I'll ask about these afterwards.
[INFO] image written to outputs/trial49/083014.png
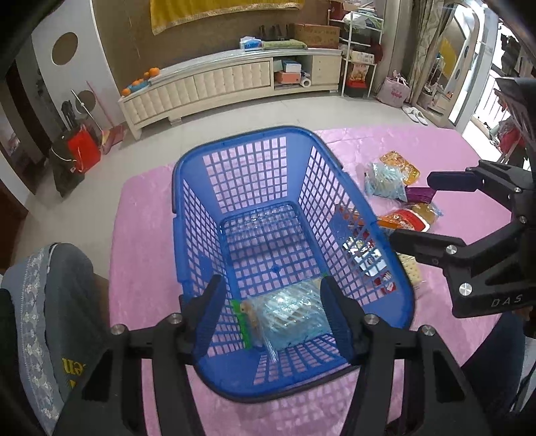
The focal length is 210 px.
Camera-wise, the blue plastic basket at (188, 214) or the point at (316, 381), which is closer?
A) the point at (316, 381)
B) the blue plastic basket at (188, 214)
A
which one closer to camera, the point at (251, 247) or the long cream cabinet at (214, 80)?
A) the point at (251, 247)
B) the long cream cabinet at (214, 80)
A
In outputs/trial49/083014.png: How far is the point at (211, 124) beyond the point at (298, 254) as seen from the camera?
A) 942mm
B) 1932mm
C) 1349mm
A
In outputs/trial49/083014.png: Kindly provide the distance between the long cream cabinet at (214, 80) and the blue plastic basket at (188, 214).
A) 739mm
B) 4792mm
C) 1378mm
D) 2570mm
C
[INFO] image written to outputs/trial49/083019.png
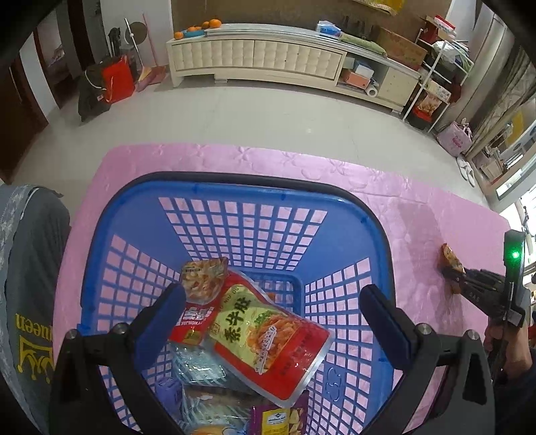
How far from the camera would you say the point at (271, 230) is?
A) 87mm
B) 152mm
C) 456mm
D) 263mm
B
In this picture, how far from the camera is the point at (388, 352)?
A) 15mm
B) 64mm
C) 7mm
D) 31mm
B
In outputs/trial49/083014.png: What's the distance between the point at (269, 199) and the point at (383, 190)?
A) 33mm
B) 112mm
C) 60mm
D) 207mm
D
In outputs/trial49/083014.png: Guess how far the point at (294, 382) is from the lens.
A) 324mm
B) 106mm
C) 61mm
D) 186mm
B
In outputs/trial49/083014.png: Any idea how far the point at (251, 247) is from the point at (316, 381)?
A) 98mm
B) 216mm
B
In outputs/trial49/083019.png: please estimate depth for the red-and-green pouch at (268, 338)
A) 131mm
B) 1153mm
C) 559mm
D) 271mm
A
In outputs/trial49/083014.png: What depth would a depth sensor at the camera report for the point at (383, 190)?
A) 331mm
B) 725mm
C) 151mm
A
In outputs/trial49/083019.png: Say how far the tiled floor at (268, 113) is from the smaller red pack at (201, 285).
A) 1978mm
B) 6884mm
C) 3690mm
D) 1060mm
D
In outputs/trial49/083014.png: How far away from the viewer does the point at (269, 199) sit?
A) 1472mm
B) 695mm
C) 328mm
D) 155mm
C
